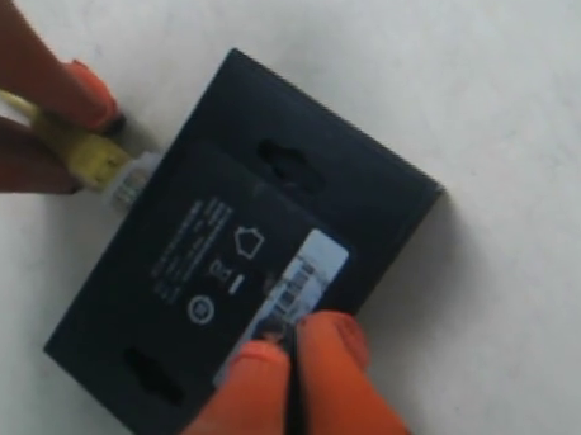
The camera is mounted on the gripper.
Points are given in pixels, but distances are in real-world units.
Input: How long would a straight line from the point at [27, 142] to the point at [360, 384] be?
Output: Around 100 mm.
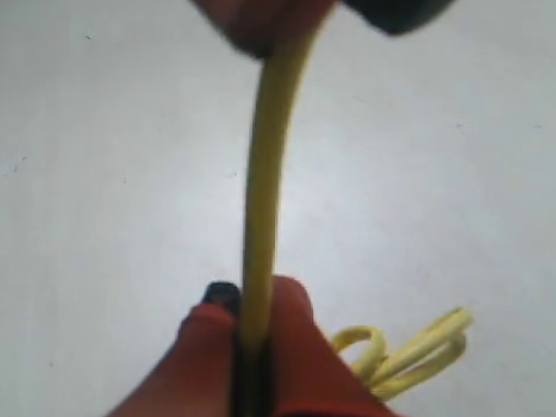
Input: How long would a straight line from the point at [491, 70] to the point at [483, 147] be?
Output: Around 84 mm.
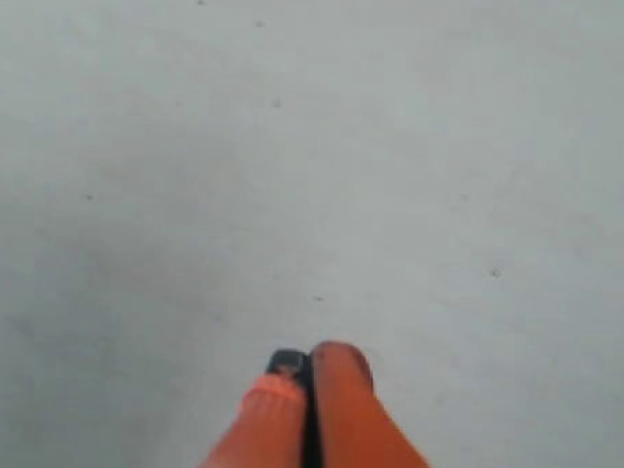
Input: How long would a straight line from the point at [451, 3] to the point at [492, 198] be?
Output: Around 92 mm.
